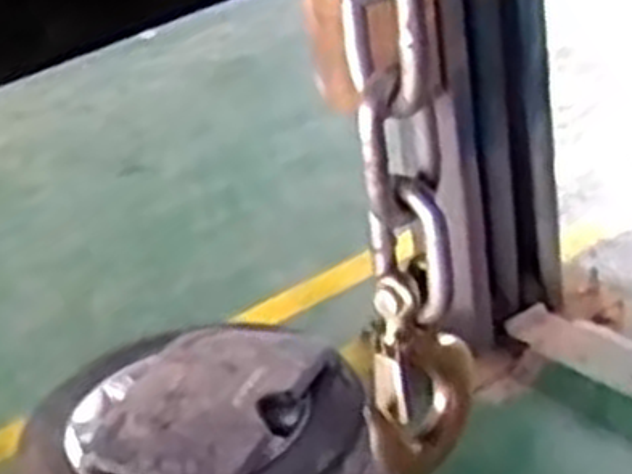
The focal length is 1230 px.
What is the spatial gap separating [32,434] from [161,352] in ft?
0.993

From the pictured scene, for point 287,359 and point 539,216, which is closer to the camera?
point 287,359

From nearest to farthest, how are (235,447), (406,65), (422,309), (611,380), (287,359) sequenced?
(406,65) < (422,309) < (235,447) < (287,359) < (611,380)

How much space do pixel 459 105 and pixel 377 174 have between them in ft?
6.419

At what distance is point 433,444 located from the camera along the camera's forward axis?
583 millimetres

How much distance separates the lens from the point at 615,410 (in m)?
2.499

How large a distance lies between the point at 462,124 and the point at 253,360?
2.152ft

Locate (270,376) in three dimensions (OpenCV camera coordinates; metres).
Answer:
(-0.082, 0.254, 2.226)

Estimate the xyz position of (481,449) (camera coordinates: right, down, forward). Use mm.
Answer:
(319, 409, 2368)

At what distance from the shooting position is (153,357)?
2.409 meters

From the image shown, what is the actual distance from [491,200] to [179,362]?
762 millimetres

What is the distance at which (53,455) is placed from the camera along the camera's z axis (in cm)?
217.8

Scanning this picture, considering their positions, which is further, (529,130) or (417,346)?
(529,130)

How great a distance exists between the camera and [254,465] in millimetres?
2088

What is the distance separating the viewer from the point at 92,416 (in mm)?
2282

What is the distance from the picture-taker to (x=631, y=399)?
8.211 ft

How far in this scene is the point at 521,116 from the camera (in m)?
2.498

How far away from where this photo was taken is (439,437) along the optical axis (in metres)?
0.583

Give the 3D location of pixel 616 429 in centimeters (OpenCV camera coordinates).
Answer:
(60.2, 38.6, 247.1)

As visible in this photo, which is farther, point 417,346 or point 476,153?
point 476,153

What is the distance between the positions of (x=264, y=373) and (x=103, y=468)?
0.333 metres

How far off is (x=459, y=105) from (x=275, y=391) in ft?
2.260

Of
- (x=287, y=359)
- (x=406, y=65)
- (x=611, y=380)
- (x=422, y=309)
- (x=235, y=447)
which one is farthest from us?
(x=611, y=380)
